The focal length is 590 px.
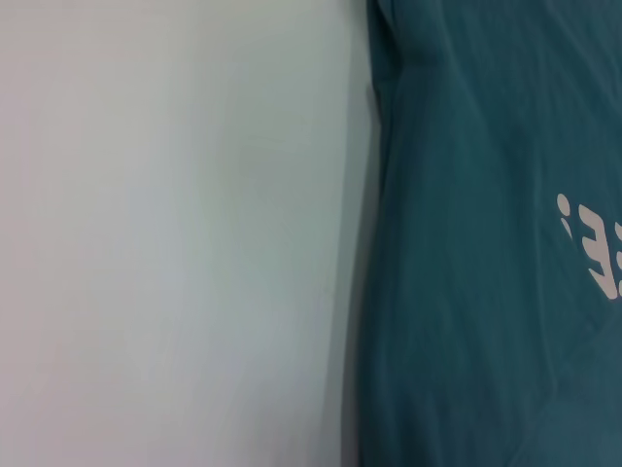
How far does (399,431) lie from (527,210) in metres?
0.15

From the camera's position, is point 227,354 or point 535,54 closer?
point 227,354

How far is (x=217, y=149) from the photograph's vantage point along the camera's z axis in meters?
0.20

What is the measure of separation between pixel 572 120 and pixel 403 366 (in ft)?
0.80

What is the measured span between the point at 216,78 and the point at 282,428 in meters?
0.12

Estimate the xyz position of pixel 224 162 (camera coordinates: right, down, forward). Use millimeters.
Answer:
(-28, -26, 205)

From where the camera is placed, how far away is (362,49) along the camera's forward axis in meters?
0.27

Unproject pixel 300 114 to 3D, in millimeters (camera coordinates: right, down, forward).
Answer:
(-2, -49, 235)

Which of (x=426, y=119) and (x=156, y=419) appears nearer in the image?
(x=156, y=419)

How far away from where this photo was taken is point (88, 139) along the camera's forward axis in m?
0.18

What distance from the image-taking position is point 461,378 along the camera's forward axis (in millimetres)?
228

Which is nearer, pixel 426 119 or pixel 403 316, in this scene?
pixel 403 316

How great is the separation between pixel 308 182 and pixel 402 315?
0.203 feet

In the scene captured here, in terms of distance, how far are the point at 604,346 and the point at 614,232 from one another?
3.34 inches

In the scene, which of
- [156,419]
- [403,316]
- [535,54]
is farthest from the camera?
[535,54]

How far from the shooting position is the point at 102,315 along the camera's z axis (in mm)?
165

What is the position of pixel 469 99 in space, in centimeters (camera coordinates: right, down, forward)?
(8.2, -6.8, 29.4)

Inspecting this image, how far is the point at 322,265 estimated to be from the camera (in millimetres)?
219

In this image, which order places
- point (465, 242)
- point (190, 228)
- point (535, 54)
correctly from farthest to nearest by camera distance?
point (535, 54), point (465, 242), point (190, 228)

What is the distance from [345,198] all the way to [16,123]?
0.12 metres

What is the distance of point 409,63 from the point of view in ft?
0.86

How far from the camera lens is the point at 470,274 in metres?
0.25

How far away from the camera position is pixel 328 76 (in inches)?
9.89
